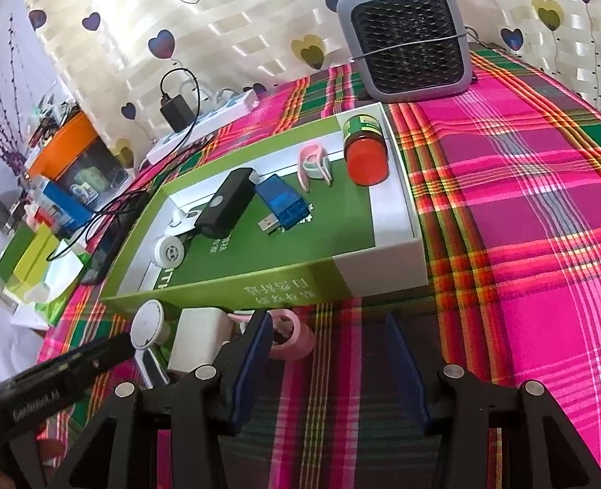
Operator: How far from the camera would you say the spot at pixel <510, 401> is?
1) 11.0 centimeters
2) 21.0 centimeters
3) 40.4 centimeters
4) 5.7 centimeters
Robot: 4)
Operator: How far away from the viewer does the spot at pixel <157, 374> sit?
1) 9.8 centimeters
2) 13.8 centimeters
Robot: 2)
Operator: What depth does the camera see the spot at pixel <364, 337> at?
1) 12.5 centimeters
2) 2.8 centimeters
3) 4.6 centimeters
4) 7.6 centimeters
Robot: 1)
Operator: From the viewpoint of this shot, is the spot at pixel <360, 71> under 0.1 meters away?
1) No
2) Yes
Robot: 1)
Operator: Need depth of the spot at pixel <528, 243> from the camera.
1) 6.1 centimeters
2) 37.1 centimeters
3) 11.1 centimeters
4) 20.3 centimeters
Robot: 3)
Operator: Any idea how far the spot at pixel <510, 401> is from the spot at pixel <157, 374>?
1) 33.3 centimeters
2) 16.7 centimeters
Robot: 2)
